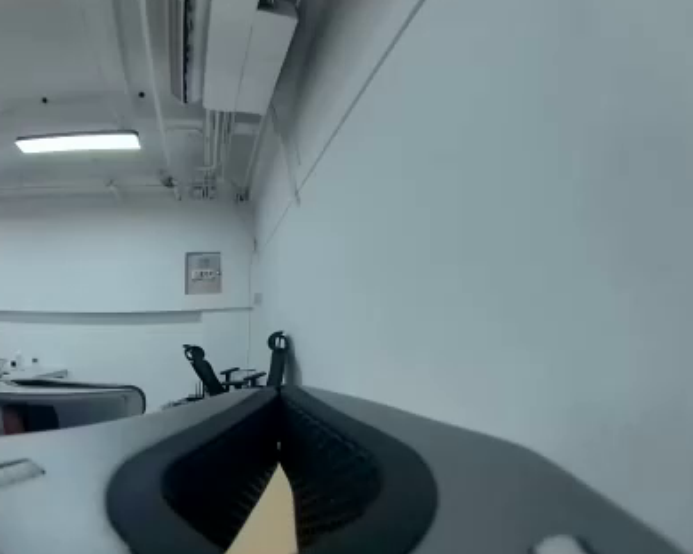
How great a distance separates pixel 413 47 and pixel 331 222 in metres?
0.893

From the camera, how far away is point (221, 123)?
83.74 inches

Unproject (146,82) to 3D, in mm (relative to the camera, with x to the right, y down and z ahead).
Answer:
(-1716, -1788, 1628)

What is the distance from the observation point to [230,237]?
336.3 cm

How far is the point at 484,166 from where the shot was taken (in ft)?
2.042

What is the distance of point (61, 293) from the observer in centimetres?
219.5

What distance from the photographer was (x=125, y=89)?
156.2 centimetres

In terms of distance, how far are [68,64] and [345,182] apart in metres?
2.679

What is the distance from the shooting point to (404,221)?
0.913m

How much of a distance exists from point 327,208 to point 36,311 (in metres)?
3.899

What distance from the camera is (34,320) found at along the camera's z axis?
6.500 ft

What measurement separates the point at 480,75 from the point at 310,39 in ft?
5.082

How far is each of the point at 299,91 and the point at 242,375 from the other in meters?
3.117

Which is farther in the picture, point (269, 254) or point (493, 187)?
point (269, 254)

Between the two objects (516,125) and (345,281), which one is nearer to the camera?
(516,125)

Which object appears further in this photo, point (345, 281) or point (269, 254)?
point (269, 254)

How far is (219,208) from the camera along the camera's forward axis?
3.345 m

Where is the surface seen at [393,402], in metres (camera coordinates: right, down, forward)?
(0.189, 0.468, 0.994)

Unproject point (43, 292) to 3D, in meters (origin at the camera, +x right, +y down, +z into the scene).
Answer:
(-3.763, 0.283, 2.064)

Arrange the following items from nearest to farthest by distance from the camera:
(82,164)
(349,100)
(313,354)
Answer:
(349,100) < (313,354) < (82,164)

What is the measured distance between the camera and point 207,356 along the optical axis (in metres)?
3.031

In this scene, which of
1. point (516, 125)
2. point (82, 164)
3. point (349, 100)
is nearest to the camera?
point (516, 125)

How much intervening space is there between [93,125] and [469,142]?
3.322 metres
